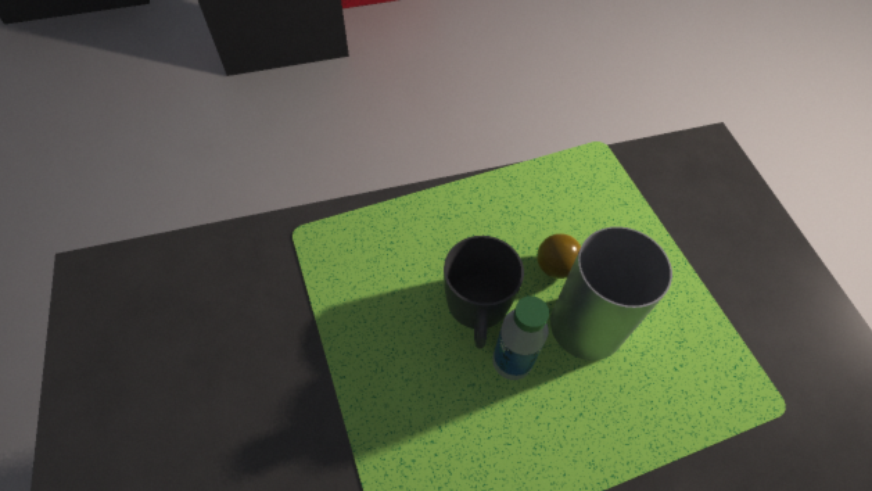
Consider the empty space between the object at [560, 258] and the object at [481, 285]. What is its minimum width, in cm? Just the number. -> 3.9
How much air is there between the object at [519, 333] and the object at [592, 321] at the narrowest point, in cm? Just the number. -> 3.3
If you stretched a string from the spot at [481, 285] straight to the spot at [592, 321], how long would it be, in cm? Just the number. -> 15.4
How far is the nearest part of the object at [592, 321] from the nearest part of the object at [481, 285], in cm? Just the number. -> 4.2
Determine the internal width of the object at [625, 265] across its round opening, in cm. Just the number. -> 8.1
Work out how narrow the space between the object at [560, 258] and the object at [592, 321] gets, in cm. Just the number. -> 1.2
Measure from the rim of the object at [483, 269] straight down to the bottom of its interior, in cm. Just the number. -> 7.2
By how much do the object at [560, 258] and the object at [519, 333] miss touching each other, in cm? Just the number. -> 8.3
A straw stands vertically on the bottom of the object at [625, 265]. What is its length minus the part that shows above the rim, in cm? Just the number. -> 13.1
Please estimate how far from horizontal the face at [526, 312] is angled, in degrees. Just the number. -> 1
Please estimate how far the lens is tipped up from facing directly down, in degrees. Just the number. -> 32
